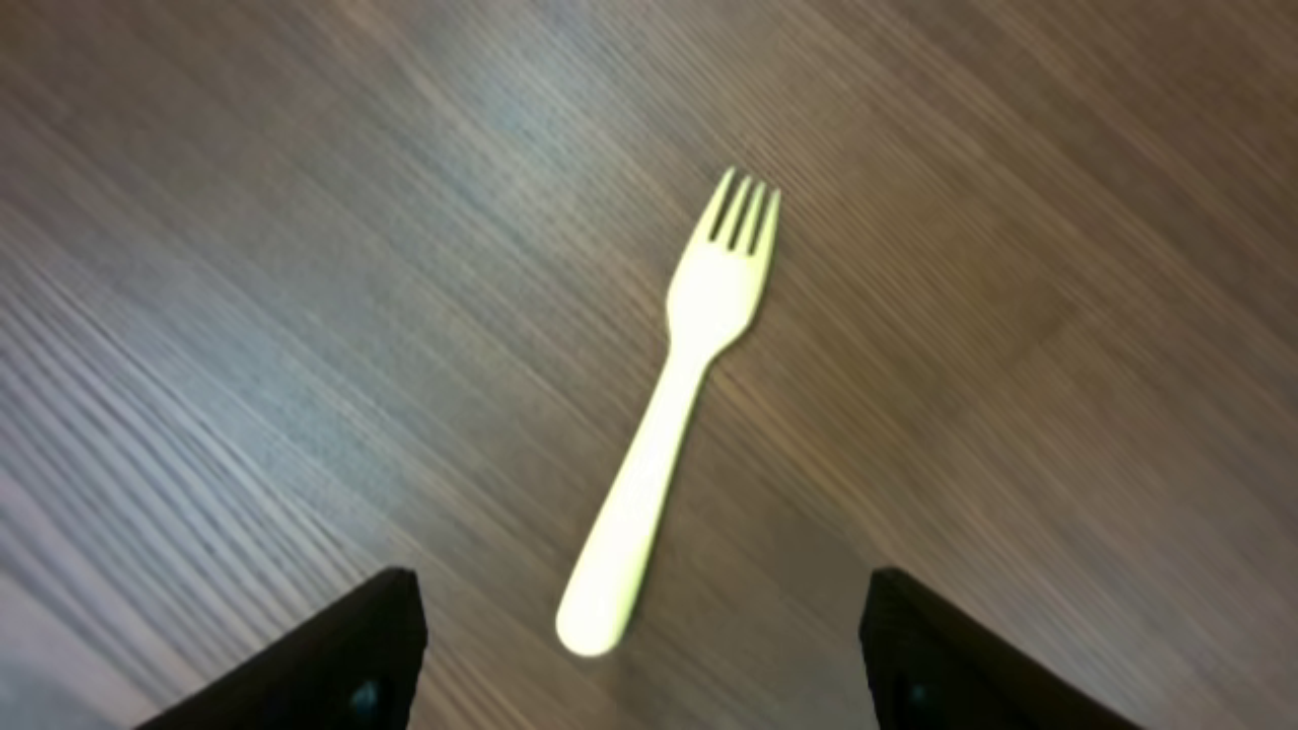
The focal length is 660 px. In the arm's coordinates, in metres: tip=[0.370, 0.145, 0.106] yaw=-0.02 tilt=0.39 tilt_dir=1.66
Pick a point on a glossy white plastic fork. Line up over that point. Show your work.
Glossy white plastic fork: pixel (718, 280)
Going straight down, the gripper lands at: (662, 448)
Error right in the image ≈ 0.017 m
Error up in the image ≈ 0.052 m
Image right, in the arm's axes = (cos(yaw), sin(yaw)) = (cos(-0.02), sin(-0.02)) = (1.000, -0.020)
Image up, in the arm's axes = (-sin(yaw), cos(yaw)) = (0.020, 1.000)
Move = error right · image right + error up · image up = 0.017 · (1.000, -0.020) + 0.052 · (0.020, 1.000) = (0.018, 0.052) m
Goal = tip + move = (0.370, 0.145) + (0.018, 0.052) = (0.388, 0.197) m
Length of the move = √(0.018² + 0.052²) = 0.055 m
Lined up already (within 0.02 m)? 0.055 ≥ 0.02, so no
